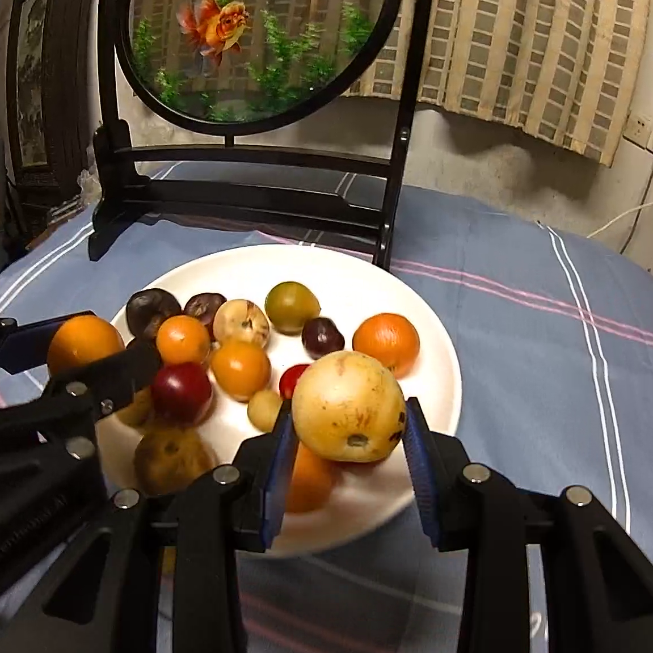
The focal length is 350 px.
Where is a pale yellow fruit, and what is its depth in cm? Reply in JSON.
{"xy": [349, 407], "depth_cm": 9.6}
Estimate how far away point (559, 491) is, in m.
0.183
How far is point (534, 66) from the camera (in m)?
0.570
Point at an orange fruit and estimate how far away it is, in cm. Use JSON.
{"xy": [83, 341], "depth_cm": 9.9}
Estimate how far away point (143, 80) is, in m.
0.256
